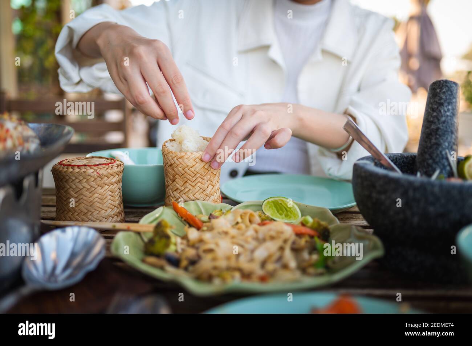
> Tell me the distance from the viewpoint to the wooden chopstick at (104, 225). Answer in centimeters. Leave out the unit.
62.3
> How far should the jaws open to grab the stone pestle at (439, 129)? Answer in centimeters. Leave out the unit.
4.6
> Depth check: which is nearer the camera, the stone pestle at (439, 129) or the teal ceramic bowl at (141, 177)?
stone pestle
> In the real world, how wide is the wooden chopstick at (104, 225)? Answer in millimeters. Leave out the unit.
8
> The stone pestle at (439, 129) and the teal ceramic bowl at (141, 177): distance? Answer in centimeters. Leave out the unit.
46.3
